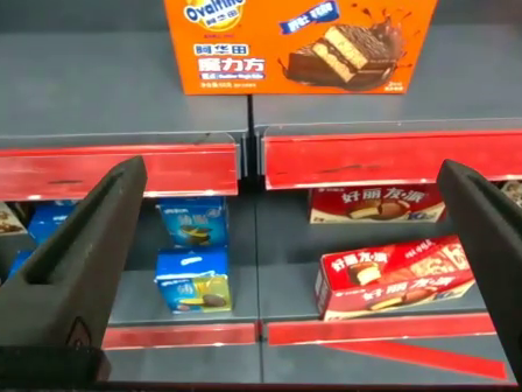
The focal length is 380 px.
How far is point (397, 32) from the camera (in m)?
0.263
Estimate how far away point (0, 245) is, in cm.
65.3
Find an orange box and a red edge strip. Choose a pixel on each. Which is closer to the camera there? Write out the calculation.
Orange box: at (281, 32), depth ≈ 26.5 cm
Red edge strip: at (226, 334), depth ≈ 60.0 cm
Compare the depths: 26.5 < 60.0
Closer: orange box
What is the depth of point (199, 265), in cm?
51.9
